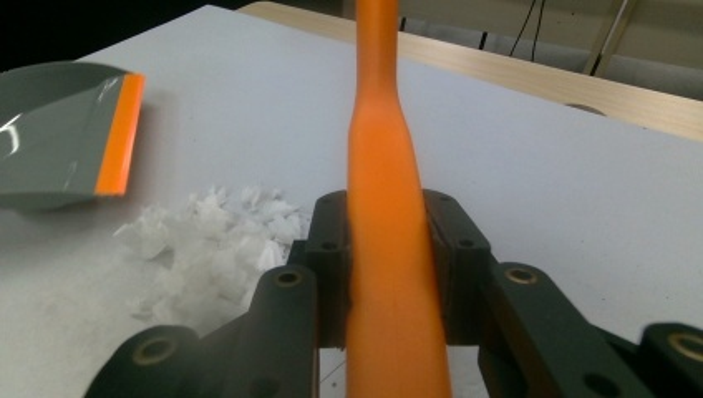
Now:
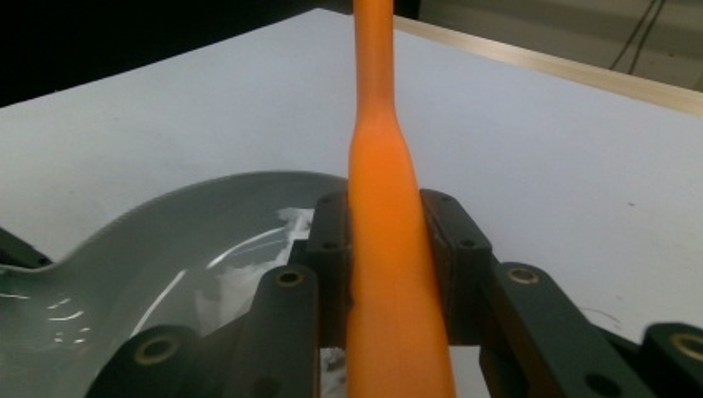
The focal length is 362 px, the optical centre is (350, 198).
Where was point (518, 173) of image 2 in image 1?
[313, 130]
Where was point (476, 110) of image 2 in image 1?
[304, 85]
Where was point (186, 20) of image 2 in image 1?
[103, 21]
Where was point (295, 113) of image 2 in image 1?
[163, 102]
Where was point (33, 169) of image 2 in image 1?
out of view
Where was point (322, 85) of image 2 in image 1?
[190, 76]
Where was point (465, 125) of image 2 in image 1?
[290, 98]
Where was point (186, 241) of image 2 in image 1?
[51, 200]
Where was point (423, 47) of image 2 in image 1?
[284, 34]
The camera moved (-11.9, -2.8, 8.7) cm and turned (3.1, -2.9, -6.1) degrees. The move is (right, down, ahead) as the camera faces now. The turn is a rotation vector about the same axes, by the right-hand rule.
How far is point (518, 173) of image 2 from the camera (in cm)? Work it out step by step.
Match in image 1: (313, 130)
Lens distortion: small
Corrected for the turn = (313, 130) rotated by (-3.1, 2.9, 6.1) degrees = (338, 148)
Shift in x = 338 - 518 = -180 px
Pixels from centre = 338 - 350 = -12 px
Depth = (focal length * move right - pixels from centre * move ahead) / shift = (362 * (-11.9) - (-12) * 8.7) / (-180) = (-4307.8 - (-104.4)) / (-180) = -4203.4 / (-180) = 23.4 cm
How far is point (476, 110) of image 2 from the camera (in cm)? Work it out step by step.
Match in image 1: (304, 85)
Lens distortion: small
Corrected for the turn = (304, 85) rotated by (-3.1, 2.9, 6.1) degrees = (334, 103)
Shift in x = 334 - 476 = -142 px
Pixels from centre = 334 - 350 = -16 px
Depth = (focal length * move right - pixels from centre * move ahead) / shift = (362 * (-11.9) - (-16) * 8.7) / (-142) = (-4307.8 - (-139.2)) / (-142) = -4168.6 / (-142) = 29.4 cm
